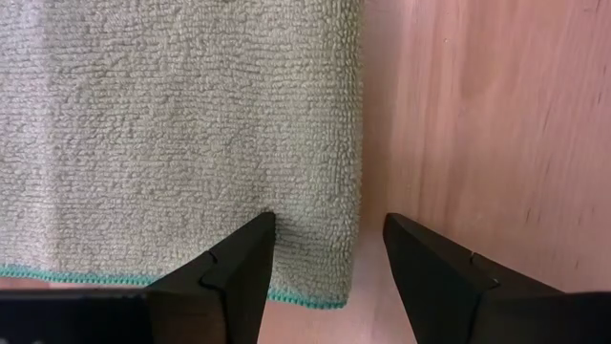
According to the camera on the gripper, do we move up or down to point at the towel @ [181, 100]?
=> Shift up.
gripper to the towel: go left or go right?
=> Left.
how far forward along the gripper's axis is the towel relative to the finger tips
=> The towel: 0.007 m.
